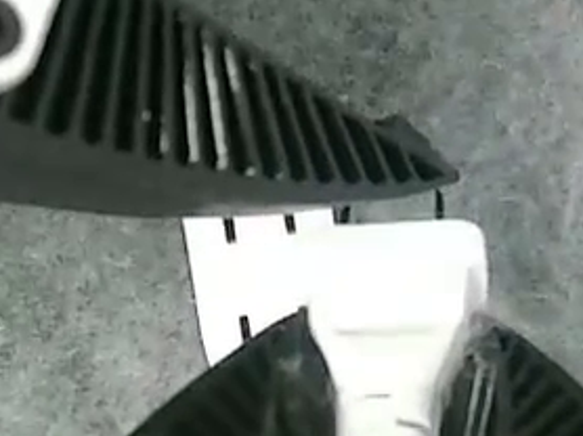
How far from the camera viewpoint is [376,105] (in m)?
0.23

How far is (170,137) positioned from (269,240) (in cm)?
9.4

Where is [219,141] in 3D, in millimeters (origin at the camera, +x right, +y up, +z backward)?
(-10, 11, -138)

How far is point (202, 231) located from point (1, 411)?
0.200 ft

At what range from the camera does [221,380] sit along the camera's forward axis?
0.12m

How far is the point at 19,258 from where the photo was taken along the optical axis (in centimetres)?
22.3

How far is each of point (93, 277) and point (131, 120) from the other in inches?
4.14

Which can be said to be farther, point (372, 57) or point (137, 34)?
point (372, 57)

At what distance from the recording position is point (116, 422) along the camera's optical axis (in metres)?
0.23

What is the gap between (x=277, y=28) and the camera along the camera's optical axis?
21.8 cm

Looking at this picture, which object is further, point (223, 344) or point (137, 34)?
point (223, 344)

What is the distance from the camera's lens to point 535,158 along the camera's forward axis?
23.1cm

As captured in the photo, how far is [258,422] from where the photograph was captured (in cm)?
10.9

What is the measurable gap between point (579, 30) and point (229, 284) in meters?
0.10

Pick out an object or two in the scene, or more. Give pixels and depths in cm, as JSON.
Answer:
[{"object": "white outlet socket", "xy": [240, 275], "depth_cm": 22.6}, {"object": "white two-prong plug", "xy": [384, 424], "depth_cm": 12.2}]

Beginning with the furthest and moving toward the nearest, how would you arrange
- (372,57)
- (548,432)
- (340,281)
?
(372,57)
(340,281)
(548,432)

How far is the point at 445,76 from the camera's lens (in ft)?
0.74

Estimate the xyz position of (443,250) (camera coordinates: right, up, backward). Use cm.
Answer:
(2.1, -0.5, -12.9)
